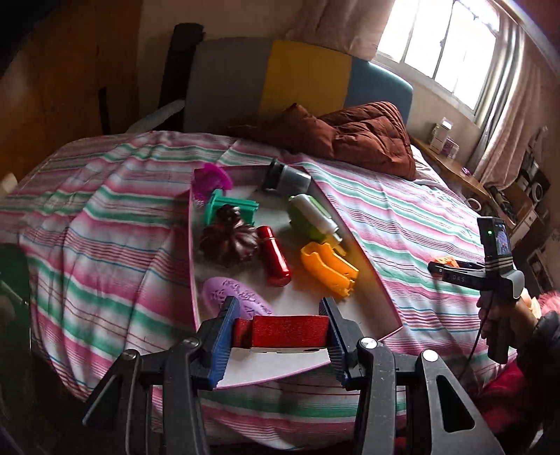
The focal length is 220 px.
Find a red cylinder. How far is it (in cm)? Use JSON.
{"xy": [275, 256], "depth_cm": 22.4}
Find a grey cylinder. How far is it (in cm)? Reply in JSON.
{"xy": [286, 179], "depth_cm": 30.3}
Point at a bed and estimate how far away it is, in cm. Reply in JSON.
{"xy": [105, 238], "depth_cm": 22.6}
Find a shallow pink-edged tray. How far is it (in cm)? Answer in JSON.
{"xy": [353, 242], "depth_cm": 25.4}
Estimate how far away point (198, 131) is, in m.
0.909
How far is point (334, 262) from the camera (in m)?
0.233
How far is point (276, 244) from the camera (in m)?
0.235
